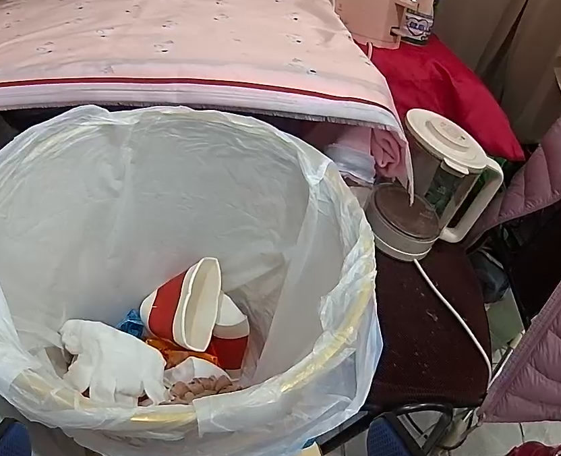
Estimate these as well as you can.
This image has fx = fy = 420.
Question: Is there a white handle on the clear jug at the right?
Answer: Yes, the clear jug has a white handle.

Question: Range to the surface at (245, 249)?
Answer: Somewhere near 37.0 cm.

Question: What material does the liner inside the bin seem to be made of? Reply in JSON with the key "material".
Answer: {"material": "plastic"}

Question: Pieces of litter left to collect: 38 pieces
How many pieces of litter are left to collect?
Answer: There are 38 pieces of litter left to collect.

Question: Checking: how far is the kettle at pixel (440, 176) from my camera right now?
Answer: Close to 57.9 cm.

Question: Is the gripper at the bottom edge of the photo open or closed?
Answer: It looks open

